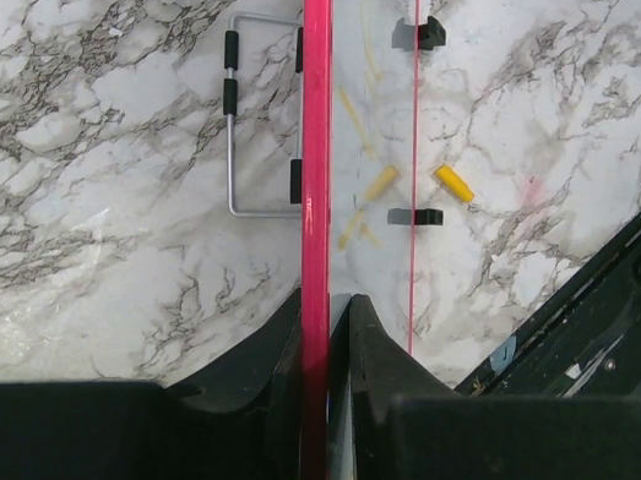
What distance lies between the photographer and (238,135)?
0.372 metres

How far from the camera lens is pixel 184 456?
0.047 metres

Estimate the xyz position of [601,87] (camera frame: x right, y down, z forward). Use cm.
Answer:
(28.0, -15.2, 46.1)

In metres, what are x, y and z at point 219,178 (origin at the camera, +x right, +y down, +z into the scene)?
(-0.076, -0.047, 0.369)

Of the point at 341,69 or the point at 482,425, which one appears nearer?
the point at 482,425

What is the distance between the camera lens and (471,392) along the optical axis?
0.443 m

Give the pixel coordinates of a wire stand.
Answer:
[231, 96]

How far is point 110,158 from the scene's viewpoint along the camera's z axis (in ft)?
1.147

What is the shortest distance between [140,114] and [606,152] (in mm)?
433

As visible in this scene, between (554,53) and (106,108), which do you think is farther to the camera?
(554,53)

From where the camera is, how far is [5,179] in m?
0.334

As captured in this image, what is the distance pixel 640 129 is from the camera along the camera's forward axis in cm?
47.7

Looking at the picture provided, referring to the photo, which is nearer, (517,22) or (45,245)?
(45,245)

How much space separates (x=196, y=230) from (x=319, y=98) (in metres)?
0.279

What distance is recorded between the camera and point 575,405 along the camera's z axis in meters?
0.033

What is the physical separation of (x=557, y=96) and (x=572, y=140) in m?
0.046

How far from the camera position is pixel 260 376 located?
0.084 metres

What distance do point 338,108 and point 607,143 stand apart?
45.7 cm
